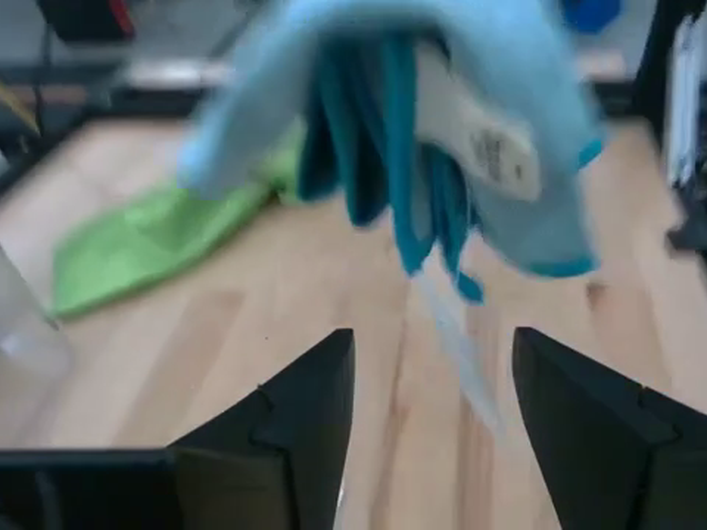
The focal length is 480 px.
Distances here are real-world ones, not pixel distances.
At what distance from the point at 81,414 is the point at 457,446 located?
0.270 meters

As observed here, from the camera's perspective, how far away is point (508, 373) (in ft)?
1.076

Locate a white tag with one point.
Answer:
(485, 140)

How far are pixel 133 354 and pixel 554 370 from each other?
1.244 ft

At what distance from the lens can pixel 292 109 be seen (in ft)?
0.427

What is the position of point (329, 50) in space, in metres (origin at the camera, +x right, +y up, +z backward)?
(-0.006, 0.054, -0.121)

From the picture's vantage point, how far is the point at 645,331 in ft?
1.090

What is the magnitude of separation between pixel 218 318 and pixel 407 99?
0.324 m

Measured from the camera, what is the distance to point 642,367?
313 millimetres

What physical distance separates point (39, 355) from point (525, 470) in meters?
0.383

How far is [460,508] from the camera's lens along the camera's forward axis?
272mm

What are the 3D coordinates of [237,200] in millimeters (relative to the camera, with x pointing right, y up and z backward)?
(-112, 63, -478)

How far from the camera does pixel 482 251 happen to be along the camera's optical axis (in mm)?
414

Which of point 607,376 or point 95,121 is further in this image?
point 95,121

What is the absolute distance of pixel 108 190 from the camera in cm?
56.7

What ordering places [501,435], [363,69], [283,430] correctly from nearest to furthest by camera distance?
[283,430]
[363,69]
[501,435]

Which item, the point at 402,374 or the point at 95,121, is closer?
the point at 402,374

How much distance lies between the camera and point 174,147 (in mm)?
616
